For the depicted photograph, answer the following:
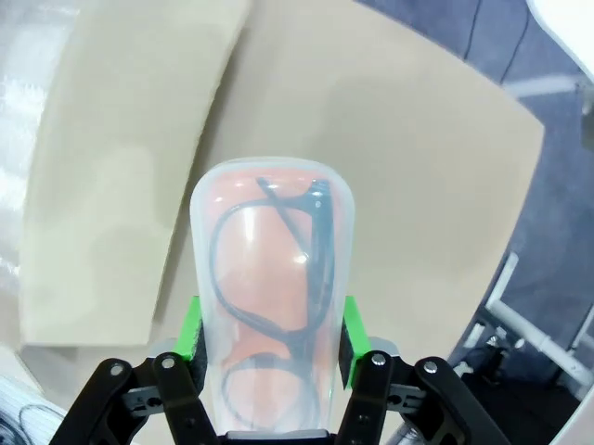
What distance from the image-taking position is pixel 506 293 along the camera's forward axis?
4.389 ft

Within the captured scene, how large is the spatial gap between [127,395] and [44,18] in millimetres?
348

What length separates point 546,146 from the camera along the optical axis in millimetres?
1198

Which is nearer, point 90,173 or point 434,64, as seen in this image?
point 90,173

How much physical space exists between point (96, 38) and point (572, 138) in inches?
71.66

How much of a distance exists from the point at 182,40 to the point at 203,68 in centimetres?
2.9

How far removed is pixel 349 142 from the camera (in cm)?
29.6

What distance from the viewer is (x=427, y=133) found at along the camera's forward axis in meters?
0.300

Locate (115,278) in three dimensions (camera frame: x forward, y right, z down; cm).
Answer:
(25.2, -15.3, 4.2)

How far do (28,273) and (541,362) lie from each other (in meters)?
2.106

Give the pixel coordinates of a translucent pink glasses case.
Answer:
(271, 297)

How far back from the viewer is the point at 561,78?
113.0 cm

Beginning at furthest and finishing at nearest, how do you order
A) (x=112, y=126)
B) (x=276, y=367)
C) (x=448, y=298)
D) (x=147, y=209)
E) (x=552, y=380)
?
(x=552, y=380), (x=448, y=298), (x=147, y=209), (x=112, y=126), (x=276, y=367)

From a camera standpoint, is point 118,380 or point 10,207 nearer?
point 118,380

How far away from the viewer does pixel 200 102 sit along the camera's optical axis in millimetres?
247

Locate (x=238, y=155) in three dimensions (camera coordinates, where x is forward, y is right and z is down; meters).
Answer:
(0.290, -0.052, -0.065)

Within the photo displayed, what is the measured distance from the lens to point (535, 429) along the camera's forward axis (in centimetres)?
101.4

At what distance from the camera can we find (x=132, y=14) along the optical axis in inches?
7.25
